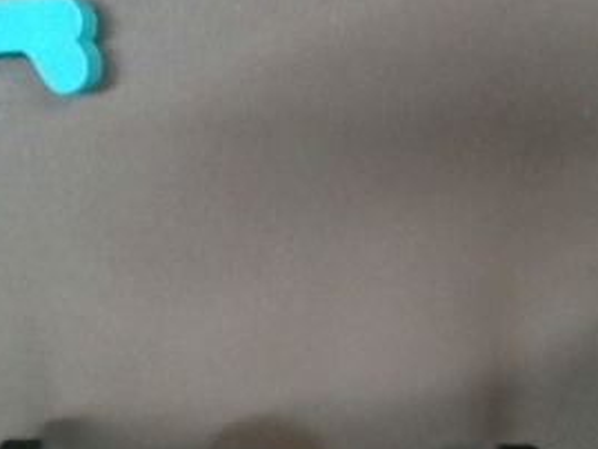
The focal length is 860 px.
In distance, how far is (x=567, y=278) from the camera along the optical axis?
15.2 centimetres

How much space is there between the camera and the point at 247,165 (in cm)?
15.0

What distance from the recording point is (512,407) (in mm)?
158

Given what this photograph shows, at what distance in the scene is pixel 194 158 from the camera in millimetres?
150

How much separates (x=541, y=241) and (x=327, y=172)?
0.130 ft

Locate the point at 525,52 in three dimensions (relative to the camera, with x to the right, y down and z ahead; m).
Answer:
(0.039, -0.029, 0.144)

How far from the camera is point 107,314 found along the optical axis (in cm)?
15.7

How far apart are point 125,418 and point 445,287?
0.206ft

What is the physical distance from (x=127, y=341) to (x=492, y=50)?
0.082 meters

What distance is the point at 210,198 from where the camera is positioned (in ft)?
0.497

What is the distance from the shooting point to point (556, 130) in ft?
0.480

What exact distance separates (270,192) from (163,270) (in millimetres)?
24

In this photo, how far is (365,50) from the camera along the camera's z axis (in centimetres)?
14.5

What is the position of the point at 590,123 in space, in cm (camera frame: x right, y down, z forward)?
(5.0, -1.8, 14.6)

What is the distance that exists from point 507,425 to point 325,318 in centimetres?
3.9

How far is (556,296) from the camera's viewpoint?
0.502 ft

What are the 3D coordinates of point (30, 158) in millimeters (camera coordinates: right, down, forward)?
(-47, -12, 151)
